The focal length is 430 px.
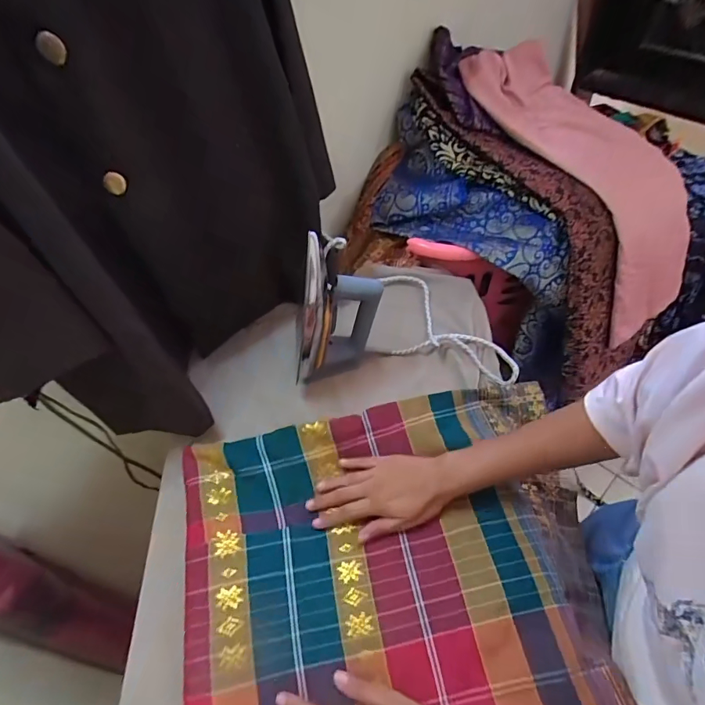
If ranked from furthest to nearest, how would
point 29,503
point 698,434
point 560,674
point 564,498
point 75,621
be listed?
point 29,503 > point 75,621 > point 564,498 > point 560,674 > point 698,434

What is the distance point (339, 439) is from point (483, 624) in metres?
0.248

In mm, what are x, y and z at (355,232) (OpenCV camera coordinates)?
(8, -218, 818)

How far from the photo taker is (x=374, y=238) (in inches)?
30.80

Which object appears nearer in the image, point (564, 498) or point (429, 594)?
point (429, 594)

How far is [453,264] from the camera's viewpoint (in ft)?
2.354

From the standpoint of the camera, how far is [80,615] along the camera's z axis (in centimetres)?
70.1

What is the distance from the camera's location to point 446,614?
41.3 cm

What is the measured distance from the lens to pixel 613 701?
337 millimetres

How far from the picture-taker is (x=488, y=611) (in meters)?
0.399

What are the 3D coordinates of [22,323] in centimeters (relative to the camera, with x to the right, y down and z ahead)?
(-28.8, -2.4, 39.1)

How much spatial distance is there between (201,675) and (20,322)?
0.365 metres

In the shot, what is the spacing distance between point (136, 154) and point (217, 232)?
0.355 feet

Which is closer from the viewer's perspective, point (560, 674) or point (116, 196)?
point (560, 674)

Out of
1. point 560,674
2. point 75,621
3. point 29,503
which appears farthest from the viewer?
point 29,503

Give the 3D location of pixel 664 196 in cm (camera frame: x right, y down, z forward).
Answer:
(50.4, -24.9, 70.4)

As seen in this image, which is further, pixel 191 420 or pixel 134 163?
pixel 191 420

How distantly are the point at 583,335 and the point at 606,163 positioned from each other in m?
0.284

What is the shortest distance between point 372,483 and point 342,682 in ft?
0.635

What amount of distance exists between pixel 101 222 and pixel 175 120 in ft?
0.477

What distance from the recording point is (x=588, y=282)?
0.637 m

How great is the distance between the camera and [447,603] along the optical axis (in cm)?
41.8

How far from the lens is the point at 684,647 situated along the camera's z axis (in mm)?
249
